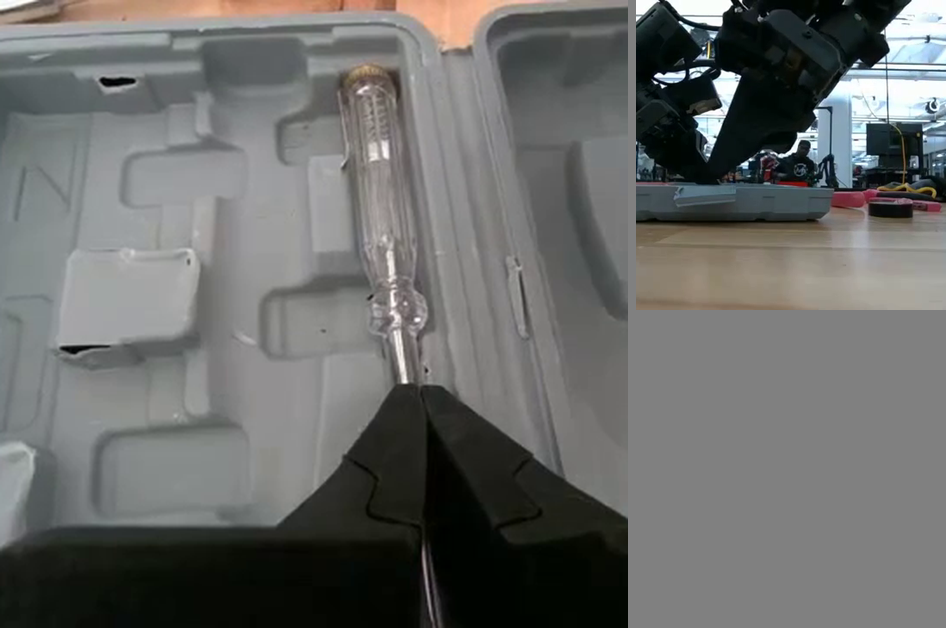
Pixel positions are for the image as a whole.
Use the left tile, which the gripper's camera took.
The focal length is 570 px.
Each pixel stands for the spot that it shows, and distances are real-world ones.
direct distance the spot at pixel (444, 159)–the spot at pixel (171, 370) - 8.1 centimetres
direct distance the spot at pixel (5, 526)–the spot at pixel (246, 185) - 9.1 centimetres
distance camera to the spot at pixel (444, 159) - 13.6 centimetres
depth to the spot at pixel (5, 526) - 11.5 centimetres
camera depth of the spot at pixel (119, 412) - 12.5 centimetres
